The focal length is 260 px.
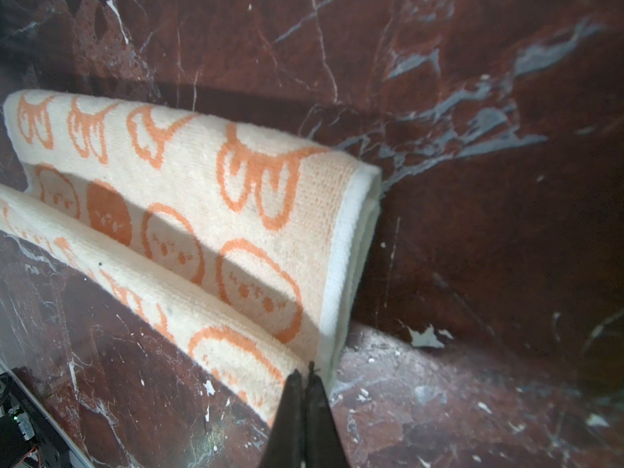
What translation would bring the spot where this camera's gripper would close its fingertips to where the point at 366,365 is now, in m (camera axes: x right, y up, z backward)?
(0.029, -0.004, -0.024)

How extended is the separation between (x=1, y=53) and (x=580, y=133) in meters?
0.38

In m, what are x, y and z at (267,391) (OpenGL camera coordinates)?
(-0.017, -0.056, -0.098)

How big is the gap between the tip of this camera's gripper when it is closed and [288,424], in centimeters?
2.6

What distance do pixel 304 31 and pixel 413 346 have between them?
0.12 metres

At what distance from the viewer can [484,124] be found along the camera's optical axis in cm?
8.5

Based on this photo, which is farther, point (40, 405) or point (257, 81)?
point (40, 405)

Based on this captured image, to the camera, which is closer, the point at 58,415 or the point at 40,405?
the point at 58,415

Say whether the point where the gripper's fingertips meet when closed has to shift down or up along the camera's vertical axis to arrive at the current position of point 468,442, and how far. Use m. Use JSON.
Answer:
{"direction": "down", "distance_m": 0.025}

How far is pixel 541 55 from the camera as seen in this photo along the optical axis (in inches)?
3.03

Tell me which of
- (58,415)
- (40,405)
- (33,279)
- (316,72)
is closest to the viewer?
(316,72)

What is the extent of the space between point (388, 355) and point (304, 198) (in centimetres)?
7.2

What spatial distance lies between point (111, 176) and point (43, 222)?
0.05 m

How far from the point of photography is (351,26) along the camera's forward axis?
96mm

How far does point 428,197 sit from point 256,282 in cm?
7.6

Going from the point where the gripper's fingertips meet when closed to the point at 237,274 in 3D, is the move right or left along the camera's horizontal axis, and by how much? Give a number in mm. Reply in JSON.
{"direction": "left", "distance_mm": 29}

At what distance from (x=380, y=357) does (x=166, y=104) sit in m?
0.16

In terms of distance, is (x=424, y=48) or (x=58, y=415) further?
(x=58, y=415)

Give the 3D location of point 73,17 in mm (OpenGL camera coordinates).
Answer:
(-153, 130, -163)

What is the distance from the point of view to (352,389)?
4.86 inches

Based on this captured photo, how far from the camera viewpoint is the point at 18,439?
33.8cm

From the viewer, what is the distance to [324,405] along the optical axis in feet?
0.25

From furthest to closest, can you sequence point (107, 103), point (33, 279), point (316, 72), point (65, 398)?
point (65, 398) → point (33, 279) → point (107, 103) → point (316, 72)

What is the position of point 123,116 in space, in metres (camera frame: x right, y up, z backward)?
(-0.093, 0.054, -0.126)

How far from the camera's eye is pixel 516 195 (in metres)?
0.09

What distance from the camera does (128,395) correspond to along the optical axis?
225 mm

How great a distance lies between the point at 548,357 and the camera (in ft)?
0.29
